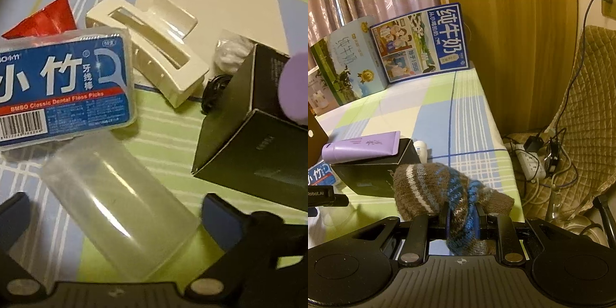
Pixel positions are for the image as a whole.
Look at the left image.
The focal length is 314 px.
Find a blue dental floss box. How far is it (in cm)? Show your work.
Position in the image: (56, 94)
Edge pixels: (47, 36), (67, 138)
Span in the image = √((67 - 47)² + (138 - 36)²) = 104 px
Real span ≈ 5.5 cm
Distance = focal length · real span / span in the image = 314 · 5.5 / 104 = 16.6 cm
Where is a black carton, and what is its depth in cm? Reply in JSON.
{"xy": [292, 149], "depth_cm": 13.2}
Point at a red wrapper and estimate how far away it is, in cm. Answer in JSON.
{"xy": [44, 23], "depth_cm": 19.1}
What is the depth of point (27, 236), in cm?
15.9
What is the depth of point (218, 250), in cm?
16.8
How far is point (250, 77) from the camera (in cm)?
13.4
